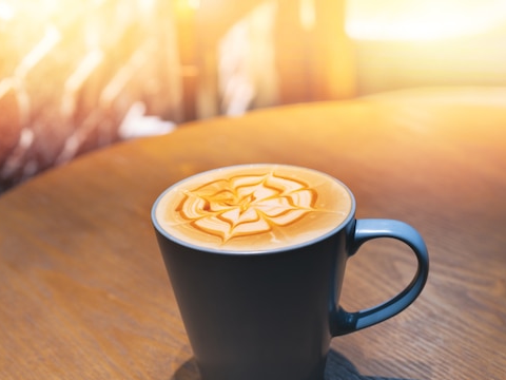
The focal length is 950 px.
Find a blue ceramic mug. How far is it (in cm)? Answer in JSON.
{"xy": [268, 276], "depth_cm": 39.8}
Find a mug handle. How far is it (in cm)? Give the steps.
Position in the image: (402, 297)
Endpoints: (359, 329), (404, 223)
Span in the image = sqrt((404 - 359)**2 + (329 - 223)**2) = 115 px
Physical span ~ 5.3 cm
Distance from the camera = focal length * physical span / span in the image = 950 * 5.3 / 115 = 43.8 cm
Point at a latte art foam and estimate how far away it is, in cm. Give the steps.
Position in the image: (253, 207)
Endpoints: (154, 213), (350, 201)
Span in the image = sqrt((350 - 154)**2 + (213 - 201)**2) = 196 px
Physical span ~ 8.9 cm
Distance from the camera = focal length * physical span / span in the image = 950 * 8.9 / 196 = 43.1 cm
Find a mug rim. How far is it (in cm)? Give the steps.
Position in the image: (252, 251)
Endpoints: (153, 217), (353, 211)
Span in the image = sqrt((353 - 153)**2 + (217 - 211)**2) = 200 px
Physical span ~ 8.7 cm
Distance from the camera = focal length * physical span / span in the image = 950 * 8.7 / 200 = 41.3 cm
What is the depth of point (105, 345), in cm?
49.5
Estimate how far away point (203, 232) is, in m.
0.41
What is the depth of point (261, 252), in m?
0.39
